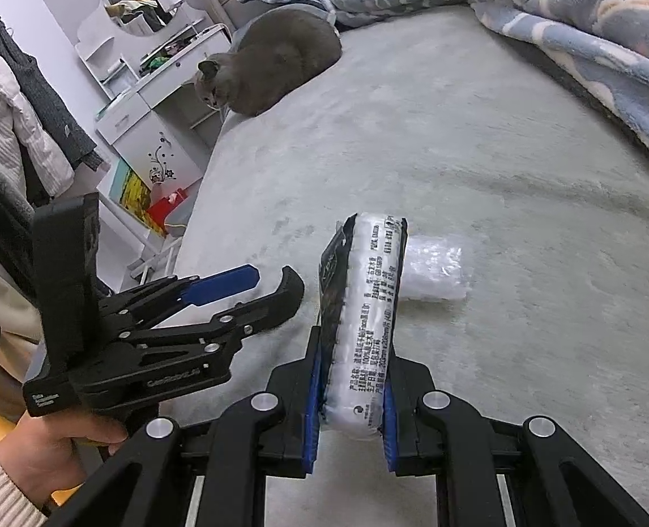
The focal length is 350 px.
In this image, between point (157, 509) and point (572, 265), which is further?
point (572, 265)

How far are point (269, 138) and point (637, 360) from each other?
1.637 ft

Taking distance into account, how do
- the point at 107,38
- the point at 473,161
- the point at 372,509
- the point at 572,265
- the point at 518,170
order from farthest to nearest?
the point at 107,38 → the point at 473,161 → the point at 518,170 → the point at 572,265 → the point at 372,509

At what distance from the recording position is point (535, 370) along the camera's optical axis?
0.430 feet

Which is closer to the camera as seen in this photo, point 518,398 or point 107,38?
point 518,398

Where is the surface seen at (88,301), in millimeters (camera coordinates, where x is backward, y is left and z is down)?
(-141, 115, 20)

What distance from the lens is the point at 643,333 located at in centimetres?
10.7

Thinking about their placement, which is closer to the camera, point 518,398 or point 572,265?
point 518,398

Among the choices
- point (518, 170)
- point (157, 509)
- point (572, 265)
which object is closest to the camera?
point (157, 509)

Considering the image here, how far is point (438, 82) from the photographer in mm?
360

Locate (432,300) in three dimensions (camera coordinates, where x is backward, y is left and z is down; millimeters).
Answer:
(-184, -59, 21)

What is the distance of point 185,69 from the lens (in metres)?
1.284

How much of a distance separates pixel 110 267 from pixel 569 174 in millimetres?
1551

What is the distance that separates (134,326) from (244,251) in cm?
14.4

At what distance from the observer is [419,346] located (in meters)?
0.171

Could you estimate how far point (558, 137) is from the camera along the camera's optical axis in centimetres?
21.1

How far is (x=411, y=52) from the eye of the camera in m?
0.479

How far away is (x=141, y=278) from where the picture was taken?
139.1cm

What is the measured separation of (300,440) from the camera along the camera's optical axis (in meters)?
0.071

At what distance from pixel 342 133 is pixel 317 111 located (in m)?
0.115

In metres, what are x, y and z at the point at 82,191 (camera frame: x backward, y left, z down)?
(-0.988, 0.854, -0.237)

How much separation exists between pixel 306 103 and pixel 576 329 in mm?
506

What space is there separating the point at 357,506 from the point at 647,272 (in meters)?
0.183
